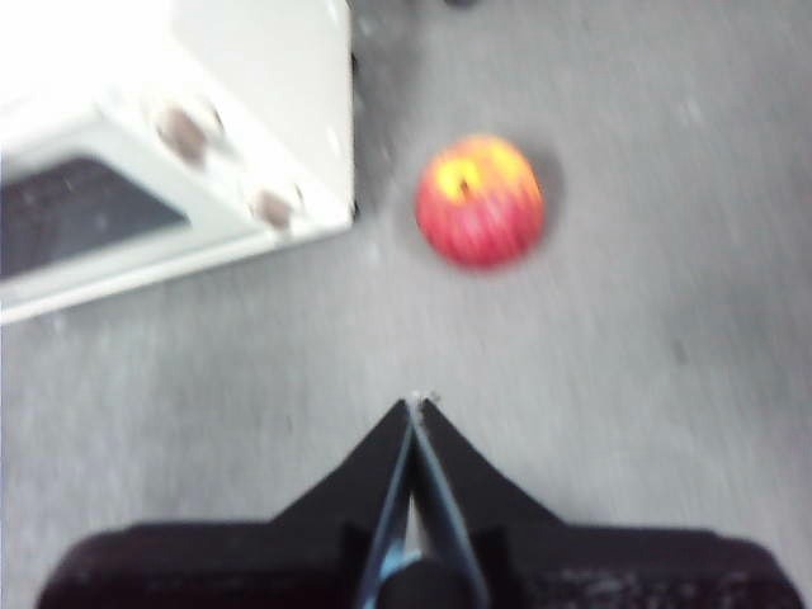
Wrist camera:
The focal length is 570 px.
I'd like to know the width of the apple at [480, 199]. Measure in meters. Roughly 0.073 m.
